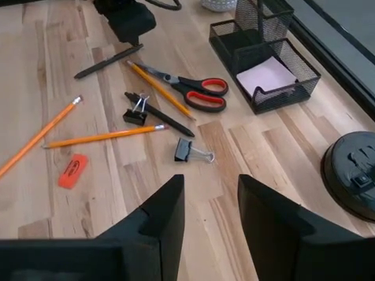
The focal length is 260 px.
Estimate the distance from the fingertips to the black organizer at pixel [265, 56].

The black organizer at pixel [265, 56] is 0.395 metres away.

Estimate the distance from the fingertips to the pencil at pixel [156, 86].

The pencil at pixel [156, 86] is 0.352 metres away.

